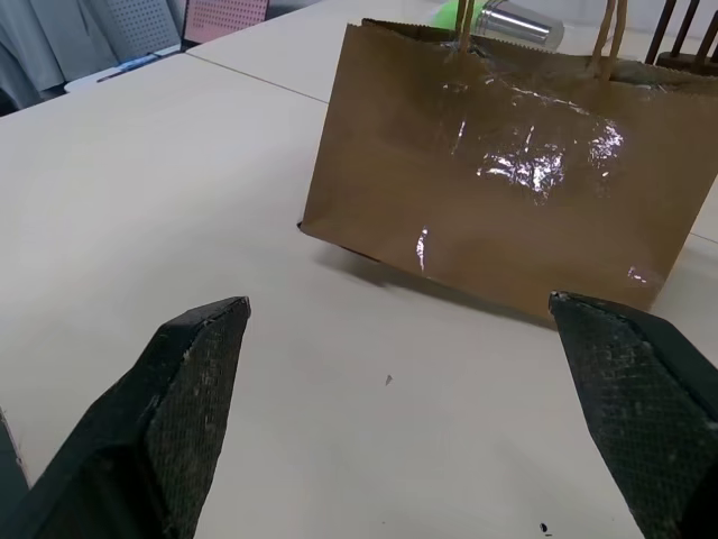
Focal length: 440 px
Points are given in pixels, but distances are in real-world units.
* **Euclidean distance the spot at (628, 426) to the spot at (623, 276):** 18.0 cm.
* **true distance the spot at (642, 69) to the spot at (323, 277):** 20.3 cm.
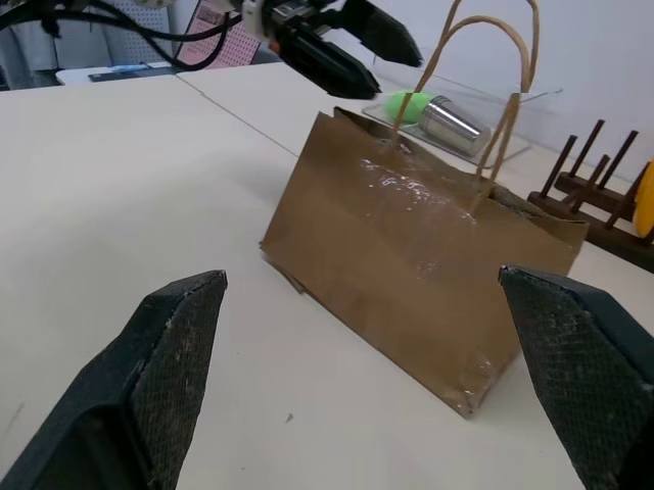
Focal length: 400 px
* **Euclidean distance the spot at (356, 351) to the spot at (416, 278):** 6.5 cm.
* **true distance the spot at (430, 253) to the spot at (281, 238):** 11.8 cm.
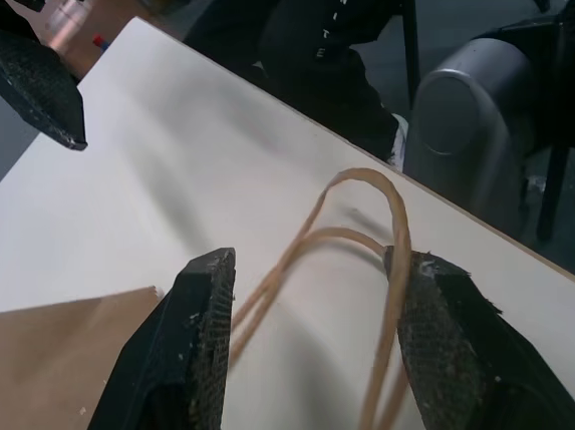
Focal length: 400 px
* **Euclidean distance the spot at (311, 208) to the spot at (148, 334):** 9.5 cm.
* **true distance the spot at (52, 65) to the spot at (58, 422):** 12.2 cm.
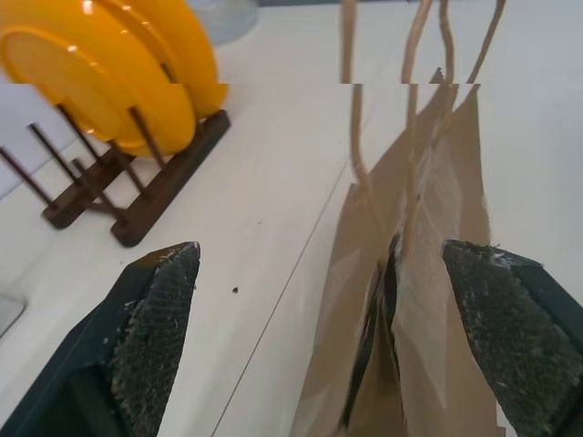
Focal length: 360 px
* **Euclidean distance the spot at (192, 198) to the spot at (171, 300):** 29.1 cm.
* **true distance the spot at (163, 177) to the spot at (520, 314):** 34.8 cm.
